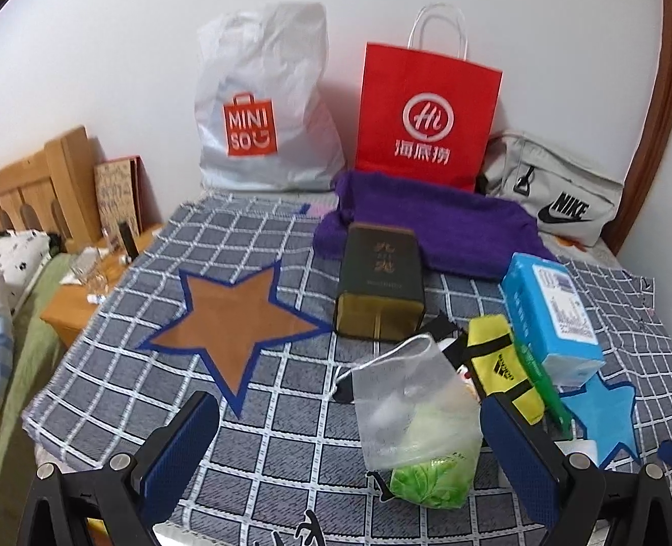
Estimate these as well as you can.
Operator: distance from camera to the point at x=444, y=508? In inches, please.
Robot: 6.3
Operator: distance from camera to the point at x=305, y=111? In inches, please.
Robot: 16.1
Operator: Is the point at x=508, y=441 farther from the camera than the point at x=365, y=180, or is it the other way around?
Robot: point at x=365, y=180
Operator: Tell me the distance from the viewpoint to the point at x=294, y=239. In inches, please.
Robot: 16.6
